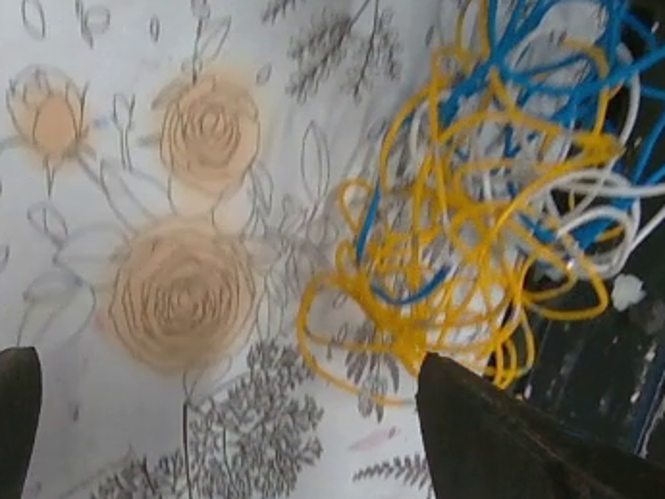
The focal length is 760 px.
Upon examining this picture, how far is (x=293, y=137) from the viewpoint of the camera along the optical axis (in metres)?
0.196

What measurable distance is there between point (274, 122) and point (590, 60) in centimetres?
10.8

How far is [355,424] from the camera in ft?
0.742

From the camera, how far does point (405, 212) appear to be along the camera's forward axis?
0.719 ft

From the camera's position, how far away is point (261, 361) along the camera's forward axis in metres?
0.205

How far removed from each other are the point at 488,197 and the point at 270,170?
2.79 inches

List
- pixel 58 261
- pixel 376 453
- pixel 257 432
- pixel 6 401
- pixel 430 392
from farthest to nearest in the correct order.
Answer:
pixel 376 453, pixel 257 432, pixel 58 261, pixel 430 392, pixel 6 401

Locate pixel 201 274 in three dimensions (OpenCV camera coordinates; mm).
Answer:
(-33, 6, 190)

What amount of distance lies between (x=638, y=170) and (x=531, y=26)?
2.81 inches

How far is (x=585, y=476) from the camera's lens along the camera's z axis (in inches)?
3.48

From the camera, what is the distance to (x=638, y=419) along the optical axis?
0.296 m

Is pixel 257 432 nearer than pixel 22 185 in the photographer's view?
No

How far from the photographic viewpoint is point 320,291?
210 mm

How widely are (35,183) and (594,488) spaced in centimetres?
13.1

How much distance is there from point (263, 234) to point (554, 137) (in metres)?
0.098

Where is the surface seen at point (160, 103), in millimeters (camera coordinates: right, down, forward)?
(-40, -34, 176)

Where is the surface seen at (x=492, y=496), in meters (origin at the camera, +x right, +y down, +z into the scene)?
(0.022, 0.035, 0.109)

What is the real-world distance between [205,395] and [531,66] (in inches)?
5.29

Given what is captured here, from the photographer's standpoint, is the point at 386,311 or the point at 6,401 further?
the point at 386,311

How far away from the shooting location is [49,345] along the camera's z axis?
0.173 metres

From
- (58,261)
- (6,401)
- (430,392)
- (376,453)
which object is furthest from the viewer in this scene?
(376,453)

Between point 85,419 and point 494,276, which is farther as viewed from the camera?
point 494,276

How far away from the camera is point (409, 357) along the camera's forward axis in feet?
0.740
